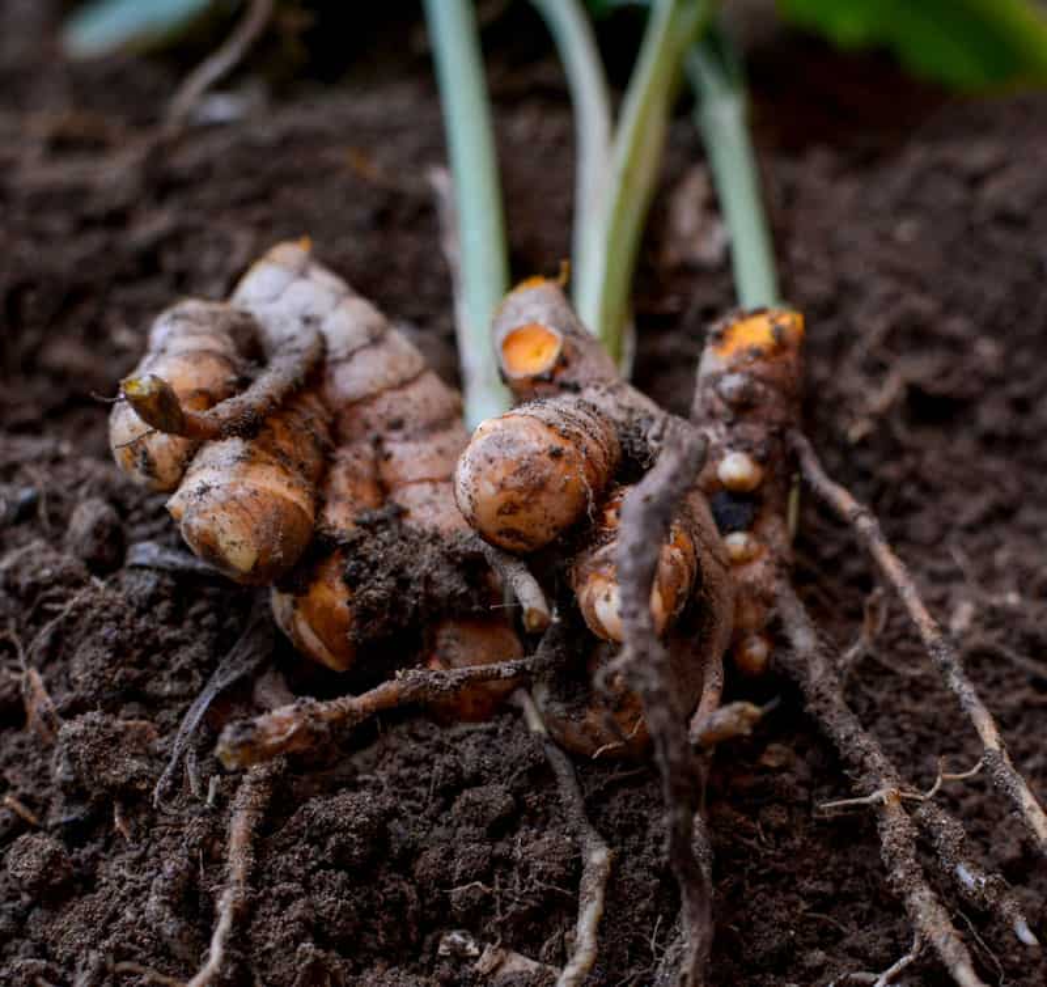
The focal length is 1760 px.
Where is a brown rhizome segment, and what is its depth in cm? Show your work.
Pixel: (314, 449)
Edges: (287, 245), (338, 669)
Size in pixels = √((338 - 287)² + (669 - 245)²) = 427 px
Actual size ≈ 7.4 cm
Depth = focal length · actual size / size in pixels = 1760 · 7.4 / 427 = 30.5 cm
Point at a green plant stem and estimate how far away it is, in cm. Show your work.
Pixel: (734, 166)
Edges: (708, 33), (761, 305)
Size in pixels = √((761 - 708)² + (305 - 33)²) = 277 px
Actual size ≈ 6.4 cm
Depth = focal length · actual size / size in pixels = 1760 · 6.4 / 277 = 40.7 cm
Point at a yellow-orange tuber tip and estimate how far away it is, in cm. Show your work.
Pixel: (761, 333)
Edges: (715, 344), (802, 322)
Size in pixels = √((802 - 715)² + (344 - 322)²) = 90 px
Actual size ≈ 1.7 cm
Depth = focal length · actual size / size in pixels = 1760 · 1.7 / 90 = 33.2 cm
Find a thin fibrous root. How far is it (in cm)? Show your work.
Pixel: (352, 710)
Edges: (216, 752), (543, 655)
Size in pixels = √((543 - 216)² + (752 - 655)²) = 341 px
Actual size ≈ 5.2 cm
Depth = focal length · actual size / size in pixels = 1760 · 5.2 / 341 = 26.8 cm
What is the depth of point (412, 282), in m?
0.39
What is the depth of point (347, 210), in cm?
40.7
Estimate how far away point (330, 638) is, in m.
0.29
